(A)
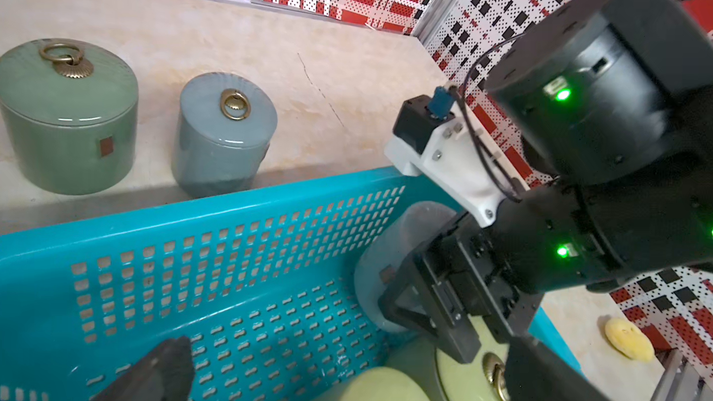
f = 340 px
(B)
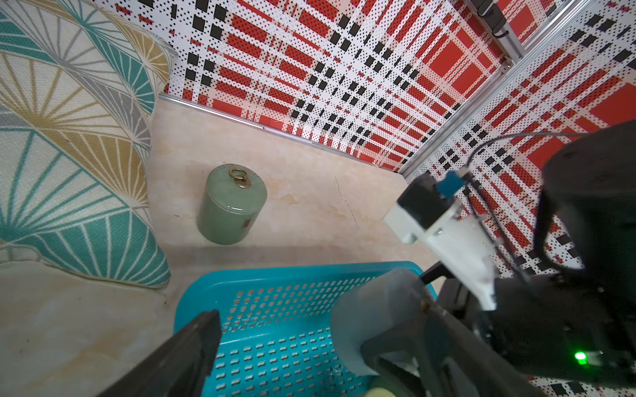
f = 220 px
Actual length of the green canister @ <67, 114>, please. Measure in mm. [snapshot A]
It's 112 mm long.
